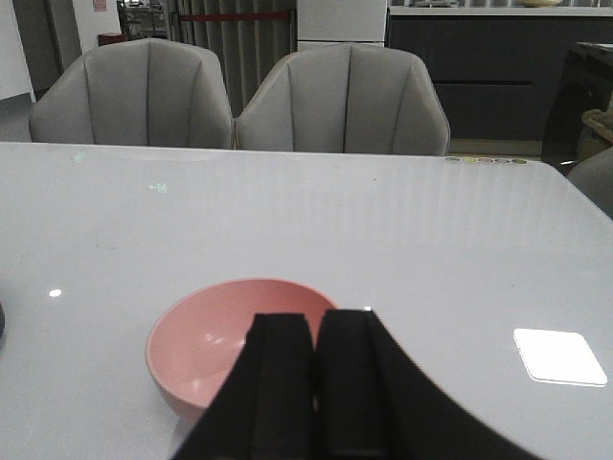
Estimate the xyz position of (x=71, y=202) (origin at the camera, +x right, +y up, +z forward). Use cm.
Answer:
(-33.0, 2.3, 67.5)

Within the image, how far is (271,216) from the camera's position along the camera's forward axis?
631 mm

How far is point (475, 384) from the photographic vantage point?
35.7 cm

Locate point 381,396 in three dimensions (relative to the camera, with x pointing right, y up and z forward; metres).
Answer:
(0.013, -0.030, 0.081)

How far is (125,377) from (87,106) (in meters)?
0.97

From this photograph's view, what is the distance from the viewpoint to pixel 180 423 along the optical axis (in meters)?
0.32

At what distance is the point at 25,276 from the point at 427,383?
20.43 inches

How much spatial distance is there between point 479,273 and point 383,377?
0.45 meters

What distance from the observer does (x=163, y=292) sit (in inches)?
18.40

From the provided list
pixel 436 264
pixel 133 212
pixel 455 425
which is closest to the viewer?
pixel 455 425

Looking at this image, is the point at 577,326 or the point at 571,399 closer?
the point at 571,399

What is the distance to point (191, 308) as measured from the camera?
1.189ft

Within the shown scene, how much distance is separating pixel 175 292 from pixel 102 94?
879 millimetres

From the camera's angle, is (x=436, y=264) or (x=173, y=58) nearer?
(x=436, y=264)

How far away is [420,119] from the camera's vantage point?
3.400 feet

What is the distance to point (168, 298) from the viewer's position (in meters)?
0.46

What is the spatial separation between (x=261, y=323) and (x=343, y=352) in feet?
0.07

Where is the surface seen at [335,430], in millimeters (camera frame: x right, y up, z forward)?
(5, -33, 73)

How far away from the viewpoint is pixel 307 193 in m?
0.71

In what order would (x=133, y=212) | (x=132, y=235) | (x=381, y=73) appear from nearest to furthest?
(x=132, y=235) < (x=133, y=212) < (x=381, y=73)

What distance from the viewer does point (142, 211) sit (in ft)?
2.12

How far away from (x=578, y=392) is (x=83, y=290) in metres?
0.44

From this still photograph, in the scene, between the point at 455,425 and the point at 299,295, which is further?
the point at 299,295
